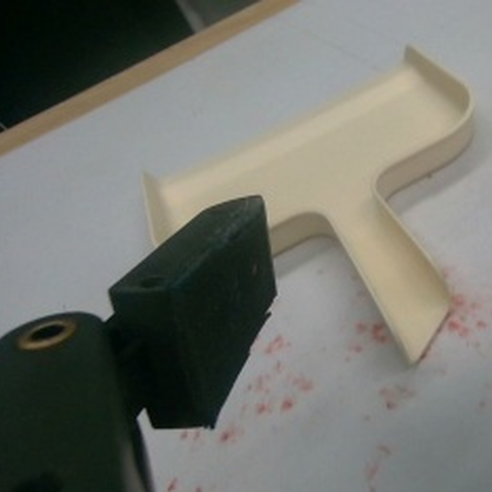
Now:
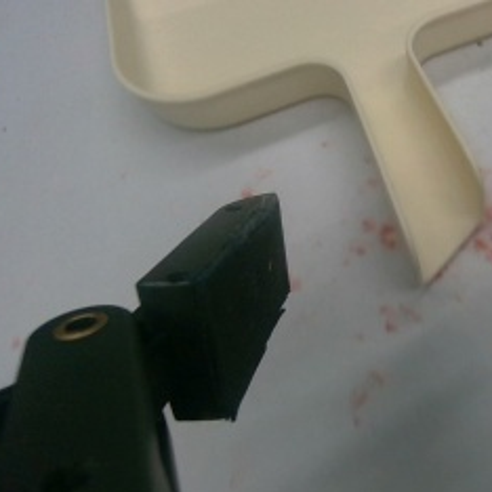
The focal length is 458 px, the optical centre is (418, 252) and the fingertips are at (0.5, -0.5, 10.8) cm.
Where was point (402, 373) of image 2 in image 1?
[405, 442]
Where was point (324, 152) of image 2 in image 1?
[320, 277]
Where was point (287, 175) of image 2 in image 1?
[292, 299]
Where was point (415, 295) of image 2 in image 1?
[407, 375]
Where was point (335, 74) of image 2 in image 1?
[321, 217]
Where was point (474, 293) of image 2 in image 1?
[454, 365]
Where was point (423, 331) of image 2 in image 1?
[418, 403]
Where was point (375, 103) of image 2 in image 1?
[354, 233]
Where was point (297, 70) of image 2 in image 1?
[292, 220]
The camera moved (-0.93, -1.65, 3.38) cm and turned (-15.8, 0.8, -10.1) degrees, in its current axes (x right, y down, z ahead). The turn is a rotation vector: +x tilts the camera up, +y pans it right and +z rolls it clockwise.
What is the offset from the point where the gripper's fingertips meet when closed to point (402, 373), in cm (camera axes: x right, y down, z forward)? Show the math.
Same point in image 1: (405, 442)
Lens distortion: small
Corrected for the turn = (405, 442) rotated by (15.8, -0.8, 10.1) degrees = (380, 301)
Parallax in y = 301 - 373 = -72 px
Pixels from centre = 301 - 252 = 49 px
Depth = (focal length · move down - pixels from centre · move ahead) / parallax = (458 · (-1.65) - 49 · 3.38) / (-72) = (-755.7 - 165.62) / (-72) = -921.32 / (-72) = 12.8 cm
Right of the camera = (x - centre x) · depth / focal length = (402 - 418) · 12.8 / 458 = -0.4 cm
Down from the camera = (y - centre y) · depth / focal length = (373 - 252) · 12.8 / 458 = 3.4 cm
From the fingertips = (right, down, depth) - fingertips = (-0.4, 3.4, 12.8) - (0.5, -0.5, 10.8) = (-0.9, 3.9, 2.0) cm
If I closed now, would that point be between the fingertips? no
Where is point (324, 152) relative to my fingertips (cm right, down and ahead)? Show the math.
Same point in image 1: (320, 277)
Lens distortion: small
Corrected for the turn = (320, 277) rotated by (15.8, -0.8, 10.1) degrees = (319, 130)
Parallax in y = 130 - 152 = -22 px
Pixels from centre = 130 - 252 = -122 px
Depth = (focal length · move down - pixels from centre · move ahead) / parallax = (458 · (-1.65) - (-122) · 3.38) / (-22) = (-755.7 - (-412.36)) / (-22) = -343.34 / (-22) = 15.6 cm
Right of the camera = (x - centre x) · depth / focal length = (324 - 418) · 15.6 / 458 = -3.2 cm
Down from the camera = (y - centre y) · depth / focal length = (152 - 252) · 15.6 / 458 = -3.4 cm
From the fingertips = (right, down, depth) - fingertips = (-3.2, -3.4, 15.6) - (0.5, -0.5, 10.8) = (-3.7, -2.9, 4.8) cm
If I closed now, would that point be between the fingertips? no
